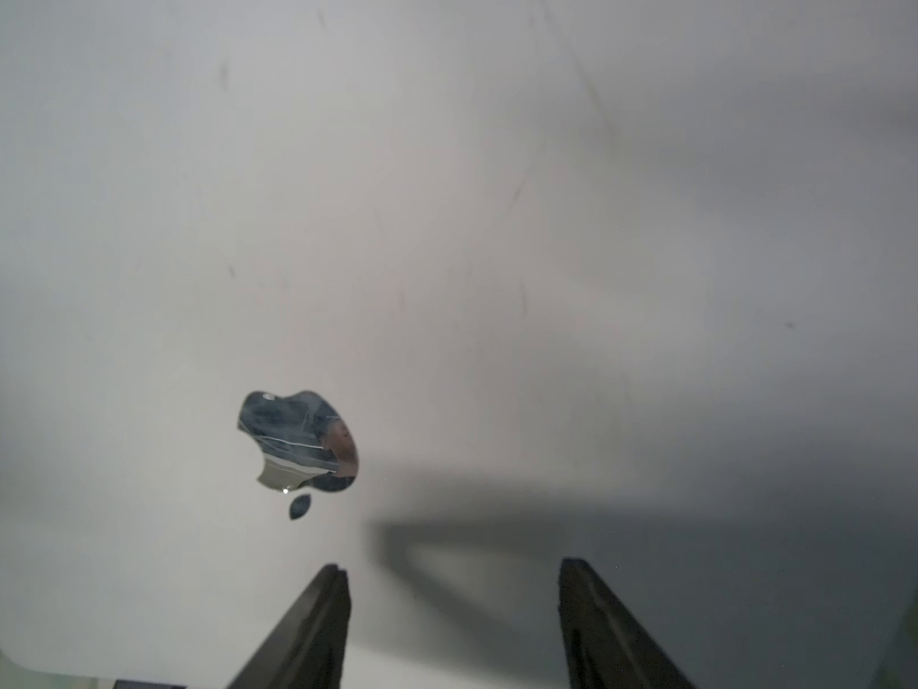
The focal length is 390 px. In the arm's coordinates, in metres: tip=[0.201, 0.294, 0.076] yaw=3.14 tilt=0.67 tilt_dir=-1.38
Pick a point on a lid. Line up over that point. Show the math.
Lid: pixel (484, 239)
Spot straight below the gripper: (452, 557)
Offset right in the picture ≈ 0.013 m
Offset up in the picture ≈ 0.069 m
Picture right, in the arm's axes = (cos(yaw), sin(yaw)) = (cos(3.14), sin(3.14)) = (-1.000, 0.002)
Picture up, in the arm's axes = (-sin(yaw), cos(yaw)) = (-0.002, -1.000)
Move = offset right × picture right + offset up × picture up = 0.013 × (-1.000, 0.002) + 0.069 × (-0.002, -1.000) = (-0.013, -0.069) m
Goal = tip + move = (0.201, 0.294) + (-0.013, -0.069) = (0.188, 0.225) m
Distance to move = √((-0.013)² + (-0.069)²) = 0.070 m
Lined up before the move (within 0.02 m)? 0.070 ≥ 0.02, so no
